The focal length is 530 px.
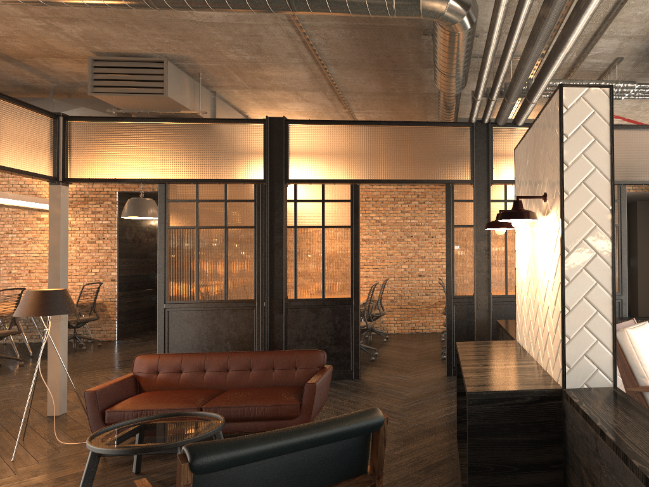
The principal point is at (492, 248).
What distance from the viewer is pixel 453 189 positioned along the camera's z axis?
625 cm

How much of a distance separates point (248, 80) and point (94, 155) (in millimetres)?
1550

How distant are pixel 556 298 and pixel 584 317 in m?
0.16

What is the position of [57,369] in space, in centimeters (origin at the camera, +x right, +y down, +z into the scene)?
(-393, 109, 478)

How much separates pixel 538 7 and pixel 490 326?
290 centimetres

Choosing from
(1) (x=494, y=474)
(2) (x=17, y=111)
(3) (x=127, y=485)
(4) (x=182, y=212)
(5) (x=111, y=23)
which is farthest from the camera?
(4) (x=182, y=212)

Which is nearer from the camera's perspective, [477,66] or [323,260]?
[477,66]

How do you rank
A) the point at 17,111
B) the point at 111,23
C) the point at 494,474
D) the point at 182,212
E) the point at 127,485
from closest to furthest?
the point at 494,474, the point at 127,485, the point at 111,23, the point at 17,111, the point at 182,212

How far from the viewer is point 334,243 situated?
6.12 meters

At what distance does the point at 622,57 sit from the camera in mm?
4550

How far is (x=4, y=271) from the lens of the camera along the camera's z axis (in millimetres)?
9161

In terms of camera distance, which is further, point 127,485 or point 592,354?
point 127,485

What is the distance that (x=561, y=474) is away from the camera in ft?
7.25

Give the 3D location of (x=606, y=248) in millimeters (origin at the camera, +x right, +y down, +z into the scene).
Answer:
(487, 0, 2245)

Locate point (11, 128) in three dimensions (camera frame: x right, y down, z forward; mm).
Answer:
(-3930, -985, 4314)

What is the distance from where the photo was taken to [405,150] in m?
5.18

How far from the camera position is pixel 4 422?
457cm

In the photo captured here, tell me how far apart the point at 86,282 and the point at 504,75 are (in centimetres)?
924

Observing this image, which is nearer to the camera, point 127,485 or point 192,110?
point 127,485

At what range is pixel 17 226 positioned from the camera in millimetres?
9195

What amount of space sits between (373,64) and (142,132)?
230cm

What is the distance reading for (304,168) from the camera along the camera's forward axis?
508 centimetres

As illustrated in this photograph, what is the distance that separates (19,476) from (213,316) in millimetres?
2650
